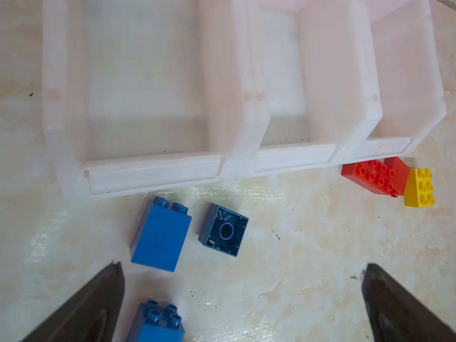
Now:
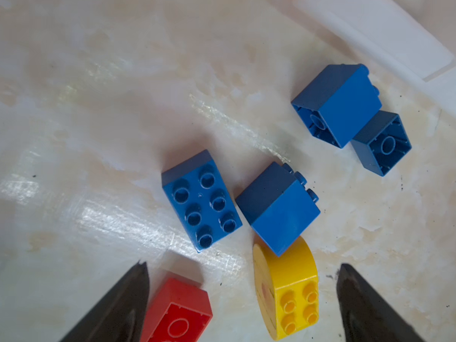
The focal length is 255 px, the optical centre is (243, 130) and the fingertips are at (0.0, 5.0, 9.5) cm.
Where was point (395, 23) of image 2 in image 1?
[153, 170]
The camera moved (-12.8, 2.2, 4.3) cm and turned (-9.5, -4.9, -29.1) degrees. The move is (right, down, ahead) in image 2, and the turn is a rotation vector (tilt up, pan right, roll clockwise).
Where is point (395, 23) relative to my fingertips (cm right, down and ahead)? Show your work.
Match in image 1: (153, 170)
Lens distortion: small
Without the rotation = (153, 170) rotated by (9.5, 4.9, 29.1) degrees = (178, 87)
Parallax in x = 178 - 395 = -217 px
Pixels from centre = 178 - 243 = -65 px
Depth = (focal length × move right - pixels from centre × move ahead) / parallax = (255 × (-12.8) - (-65) × 4.3) / (-217) = (-3264 - (-279.5)) / (-217) = -2984.5 / (-217) = 13.8 cm
Right of the camera ≈ 8.3 cm
Down from the camera ≈ -5.4 cm
Offset = (right, down, depth) - fingertips = (8.3, -5.4, 13.8) - (0.0, 5.0, 9.5) = (8.3, -10.4, 4.3) cm
Between the fingers? no
